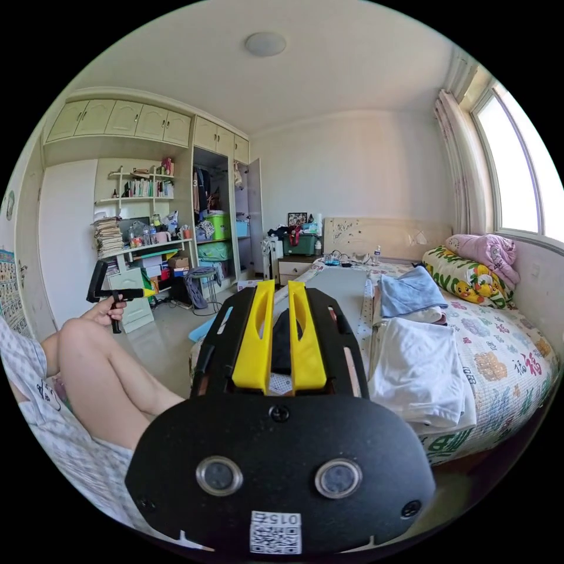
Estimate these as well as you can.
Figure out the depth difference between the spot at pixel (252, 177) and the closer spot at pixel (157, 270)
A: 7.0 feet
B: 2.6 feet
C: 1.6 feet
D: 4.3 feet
D
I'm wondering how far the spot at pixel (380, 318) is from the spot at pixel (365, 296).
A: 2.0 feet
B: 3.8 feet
A
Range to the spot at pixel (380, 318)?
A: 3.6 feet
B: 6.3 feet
A
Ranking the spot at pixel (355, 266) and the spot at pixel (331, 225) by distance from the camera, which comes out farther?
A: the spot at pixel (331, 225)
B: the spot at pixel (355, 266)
A
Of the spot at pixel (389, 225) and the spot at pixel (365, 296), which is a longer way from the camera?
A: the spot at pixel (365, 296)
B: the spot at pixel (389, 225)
B
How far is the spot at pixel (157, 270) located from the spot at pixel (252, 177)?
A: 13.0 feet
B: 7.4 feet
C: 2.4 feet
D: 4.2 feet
A
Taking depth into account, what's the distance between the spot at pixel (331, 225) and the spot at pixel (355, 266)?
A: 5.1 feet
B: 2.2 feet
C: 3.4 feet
A
